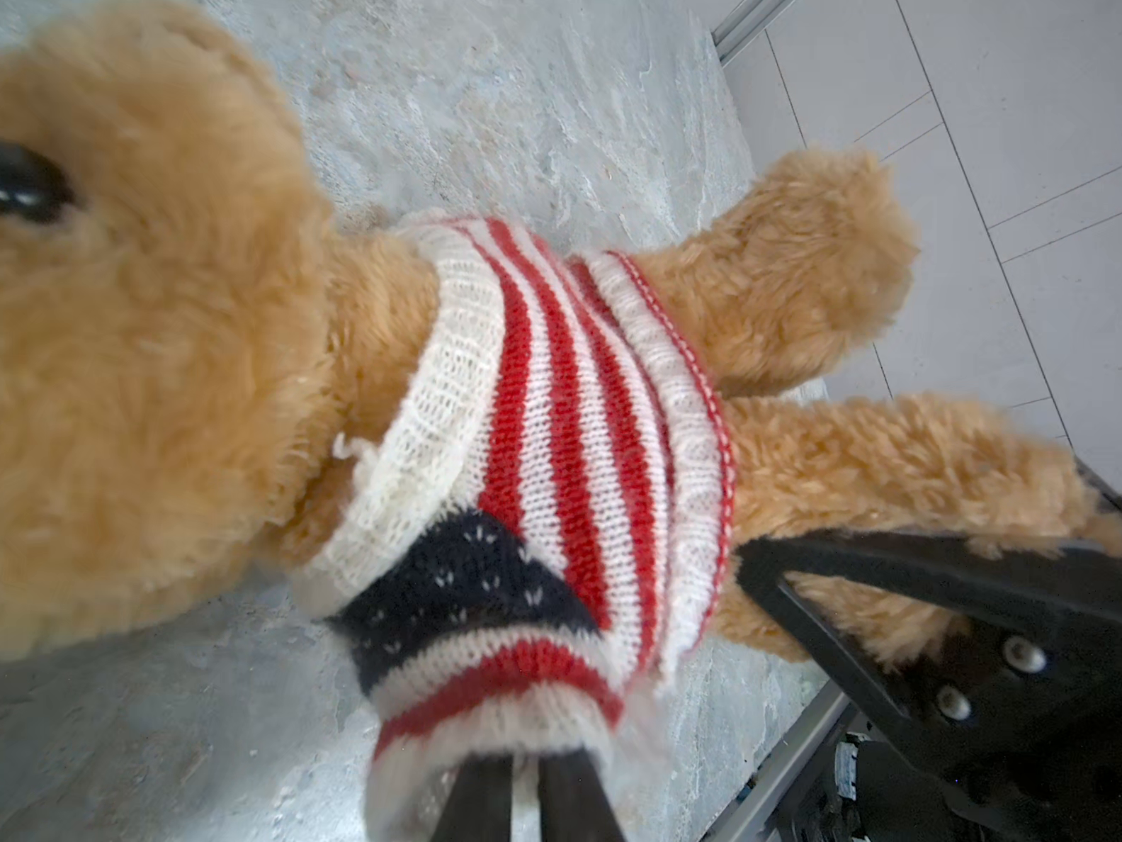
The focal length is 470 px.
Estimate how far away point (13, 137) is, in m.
0.072
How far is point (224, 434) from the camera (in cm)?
8.1
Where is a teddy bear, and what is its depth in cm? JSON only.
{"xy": [182, 388], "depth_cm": 7.7}
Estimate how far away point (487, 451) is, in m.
0.097
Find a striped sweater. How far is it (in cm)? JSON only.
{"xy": [513, 574], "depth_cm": 9.0}
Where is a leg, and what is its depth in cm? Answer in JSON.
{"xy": [782, 288], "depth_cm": 14.3}
